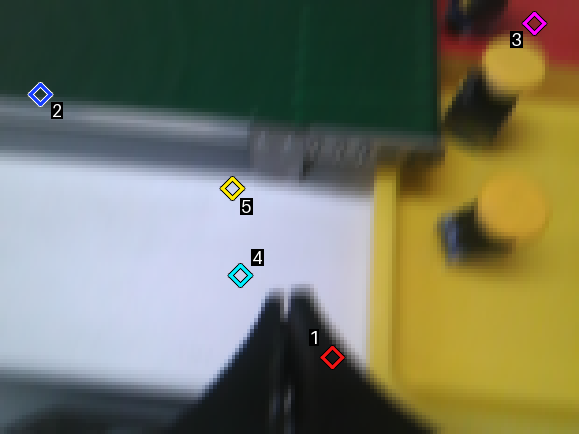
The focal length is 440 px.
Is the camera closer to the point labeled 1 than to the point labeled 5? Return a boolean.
true
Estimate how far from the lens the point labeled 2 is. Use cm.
25.7 cm
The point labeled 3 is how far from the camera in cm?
37.5 cm
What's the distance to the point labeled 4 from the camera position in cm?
29.5 cm
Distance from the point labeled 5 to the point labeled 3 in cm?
28.8 cm
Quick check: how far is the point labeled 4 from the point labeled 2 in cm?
16.0 cm
